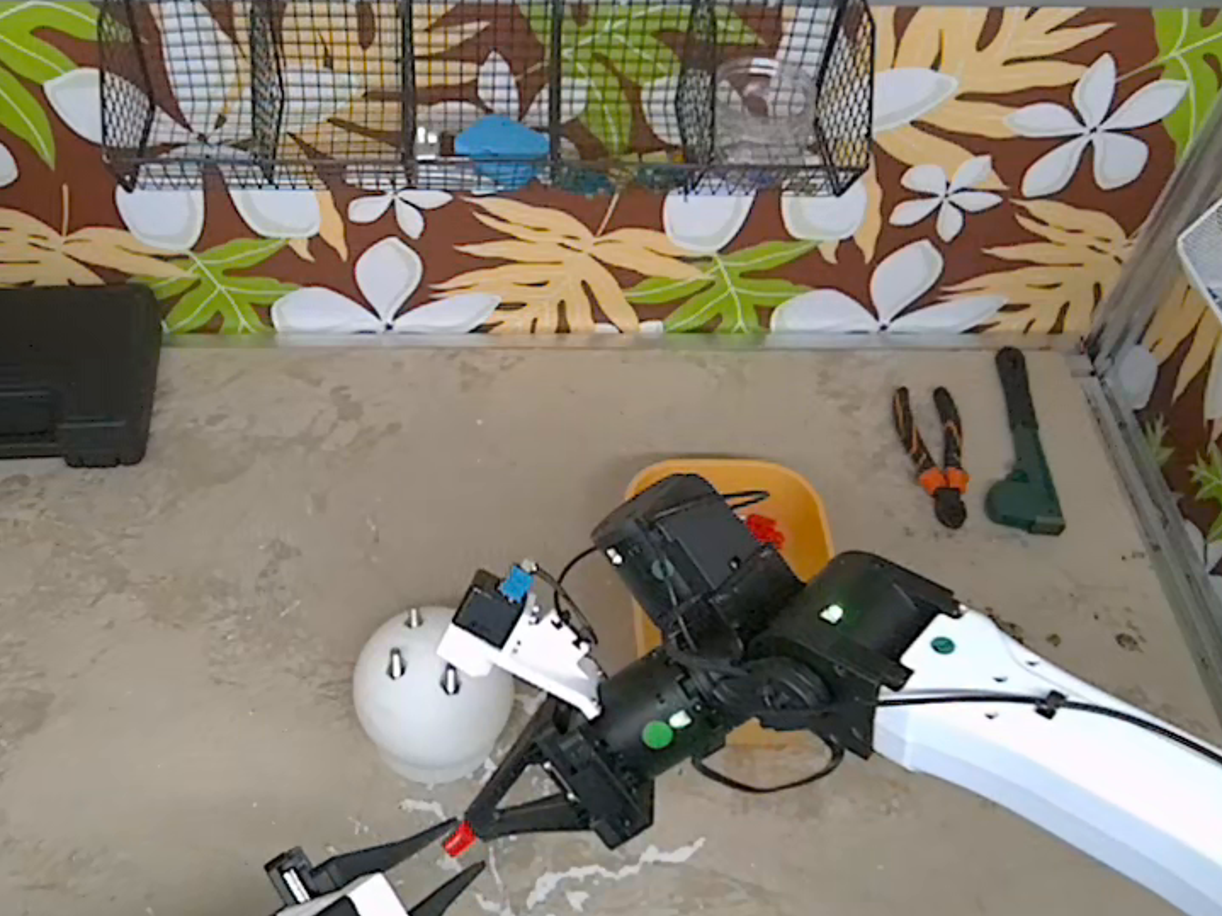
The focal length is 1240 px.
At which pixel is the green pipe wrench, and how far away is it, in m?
(1027, 497), 1.102 m
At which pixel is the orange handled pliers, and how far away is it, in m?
(947, 483), 1.107 m
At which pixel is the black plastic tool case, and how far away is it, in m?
(33, 374), 1.206 m
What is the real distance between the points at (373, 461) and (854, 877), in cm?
53.0
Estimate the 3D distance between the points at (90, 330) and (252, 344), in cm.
16.1
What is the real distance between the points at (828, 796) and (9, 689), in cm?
64.2
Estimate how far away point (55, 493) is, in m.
1.11
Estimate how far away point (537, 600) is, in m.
0.67
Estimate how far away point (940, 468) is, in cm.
112.4
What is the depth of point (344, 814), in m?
0.93
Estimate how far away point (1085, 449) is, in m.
1.16
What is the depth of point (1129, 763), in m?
0.48
